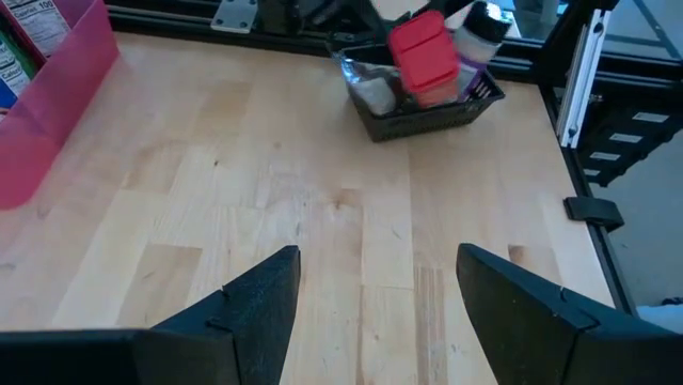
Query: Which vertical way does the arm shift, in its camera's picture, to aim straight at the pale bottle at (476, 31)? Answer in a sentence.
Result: In the gripper's camera frame, the direction toward the pale bottle at (476, 31) is up.
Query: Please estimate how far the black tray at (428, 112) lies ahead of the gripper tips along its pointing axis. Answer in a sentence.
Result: The approach-axis offset between the TCP and the black tray at (428, 112) is 26 cm.
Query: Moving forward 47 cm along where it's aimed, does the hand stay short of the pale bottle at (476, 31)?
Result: No.
